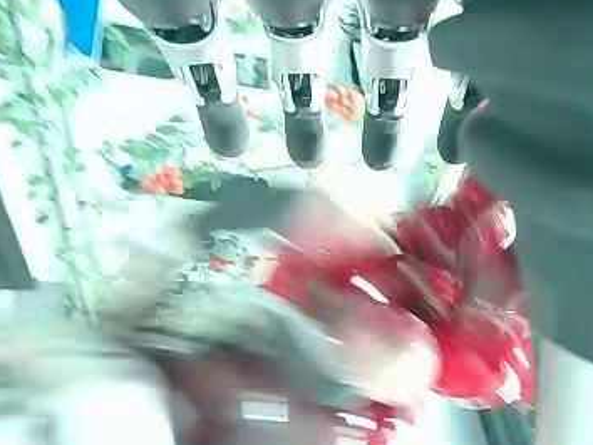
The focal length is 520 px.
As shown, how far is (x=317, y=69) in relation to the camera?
186 mm

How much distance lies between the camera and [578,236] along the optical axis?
62 millimetres

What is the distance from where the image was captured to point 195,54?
0.513 ft

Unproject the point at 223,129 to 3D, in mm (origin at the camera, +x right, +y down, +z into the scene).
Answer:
(-22, -28, 178)

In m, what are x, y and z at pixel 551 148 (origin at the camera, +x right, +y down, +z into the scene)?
(0.030, -0.009, 0.060)

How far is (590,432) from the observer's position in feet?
0.257

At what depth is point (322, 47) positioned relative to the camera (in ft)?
0.661

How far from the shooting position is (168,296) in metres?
0.170

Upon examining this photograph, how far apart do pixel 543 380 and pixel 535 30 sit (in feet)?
0.193

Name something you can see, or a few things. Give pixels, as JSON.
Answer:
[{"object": "grapes", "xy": [451, 320]}]

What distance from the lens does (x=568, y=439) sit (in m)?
0.083

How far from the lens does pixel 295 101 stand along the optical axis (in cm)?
19.0
